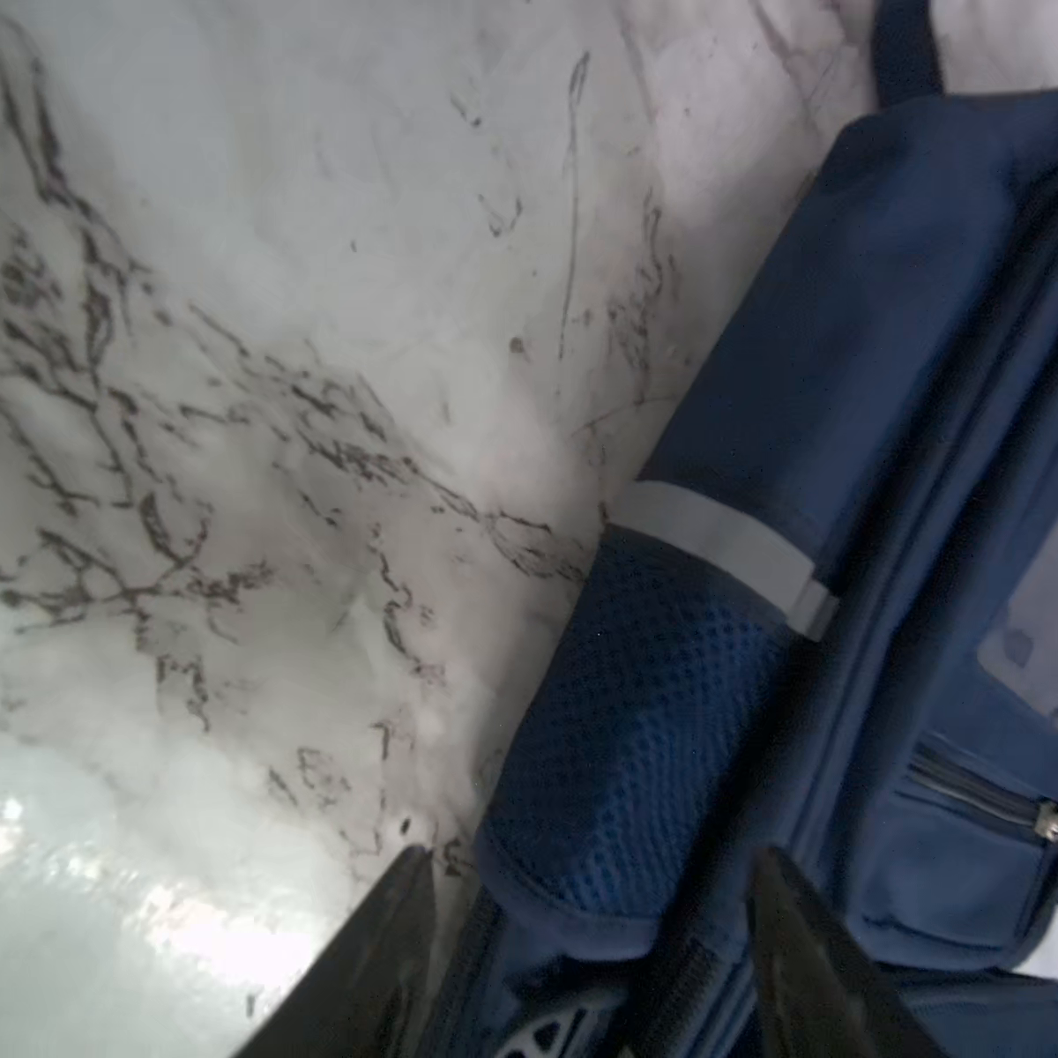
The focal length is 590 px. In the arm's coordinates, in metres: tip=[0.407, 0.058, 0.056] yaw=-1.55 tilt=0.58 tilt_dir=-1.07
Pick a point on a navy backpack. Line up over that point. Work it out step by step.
Navy backpack: pixel (937, 629)
Spot straight below the gripper: (565, 855)
Error right in the picture ~ 0.070 m
Error up in the picture ~ 0.029 m
Picture right, in the arm's axes = (cos(yaw), sin(yaw)) = (cos(-1.55), sin(-1.55)) = (0.021, -1.000)
Picture up, in the arm's axes = (-sin(yaw), cos(yaw)) = (1.000, 0.021)
Move = error right * picture right + error up * picture up = 0.070 * (0.021, -1.000) + 0.029 * (1.000, 0.021) = (0.030, -0.069) m
New position = tip + move = (0.407, 0.058) + (0.030, -0.069) = (0.437, -0.011) m
Distance to move = sqrt(0.030**2 + (-0.069)**2) = 0.075 m
Already lined up (within 0.02 m)? 0.075 >= 0.02, so no
